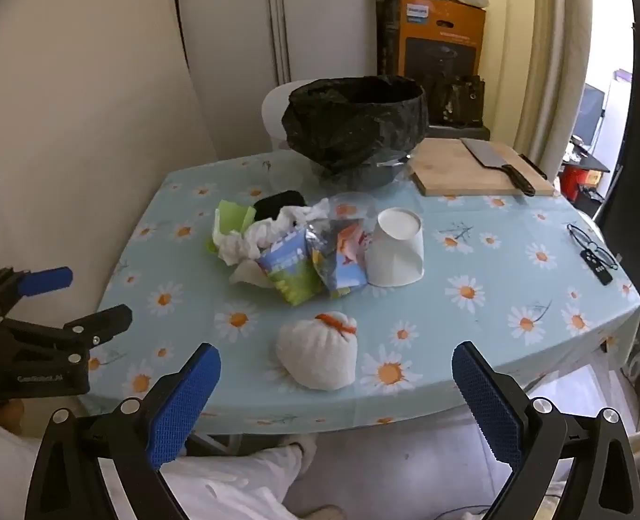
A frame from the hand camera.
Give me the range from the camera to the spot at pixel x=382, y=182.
approximately 49.1 centimetres

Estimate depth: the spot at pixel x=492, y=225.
approximately 44.4 centimetres

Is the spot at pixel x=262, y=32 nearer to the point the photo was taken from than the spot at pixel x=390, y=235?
no

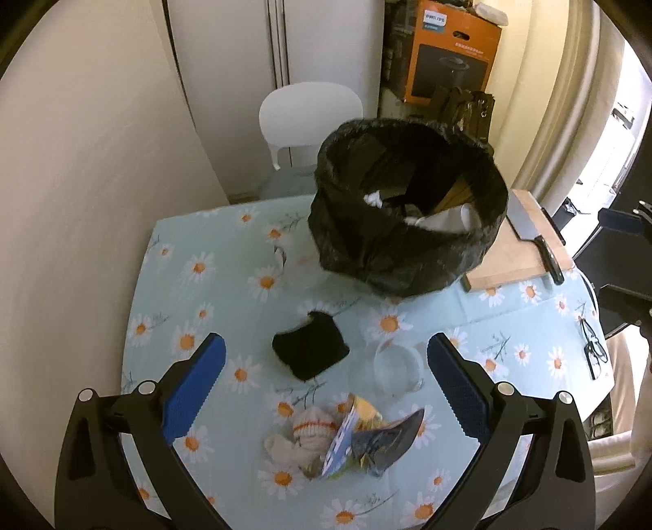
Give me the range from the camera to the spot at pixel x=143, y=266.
approximately 40.8 centimetres

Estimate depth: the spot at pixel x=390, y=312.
approximately 35.7 centimetres

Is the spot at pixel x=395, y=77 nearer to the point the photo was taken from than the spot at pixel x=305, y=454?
no

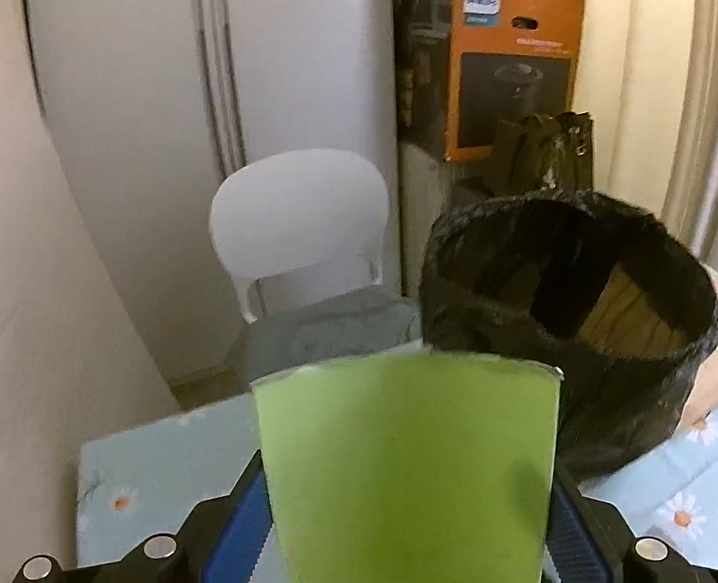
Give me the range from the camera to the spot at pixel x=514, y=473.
approximately 9.6 centimetres

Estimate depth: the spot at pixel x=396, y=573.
approximately 9.5 centimetres

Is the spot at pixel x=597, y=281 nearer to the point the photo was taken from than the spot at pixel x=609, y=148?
yes

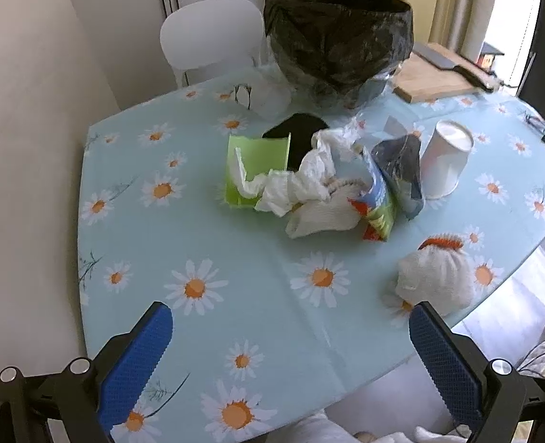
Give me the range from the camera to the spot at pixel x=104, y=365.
approximately 6.7 centimetres

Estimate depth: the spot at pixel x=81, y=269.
approximately 31.7 centimetres

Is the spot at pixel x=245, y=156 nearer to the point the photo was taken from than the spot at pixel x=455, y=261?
no

